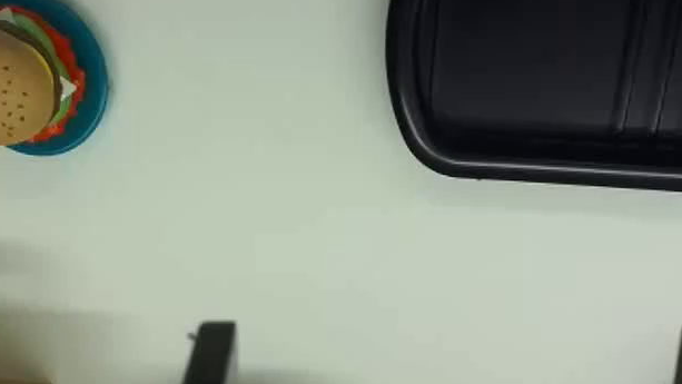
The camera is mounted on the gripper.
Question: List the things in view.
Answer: Toy burger, teal plate, black tray, gripper fingers.

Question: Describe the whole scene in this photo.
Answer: A pale, plain surface is seen from above, with a toy burger on a teal plate at the upper left and part of a black tray at the upper right. Dark gripper fingers poke in at the bottom and right edges. The middle of the surface is empty.

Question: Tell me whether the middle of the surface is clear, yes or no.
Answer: Yes, the middle of the surface is clear.

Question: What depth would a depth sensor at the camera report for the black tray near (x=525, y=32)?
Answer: approximately 456 mm

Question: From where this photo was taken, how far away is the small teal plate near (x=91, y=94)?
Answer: approximately 488 mm

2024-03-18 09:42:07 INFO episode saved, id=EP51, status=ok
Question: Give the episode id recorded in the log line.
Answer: The episode id is EP51.

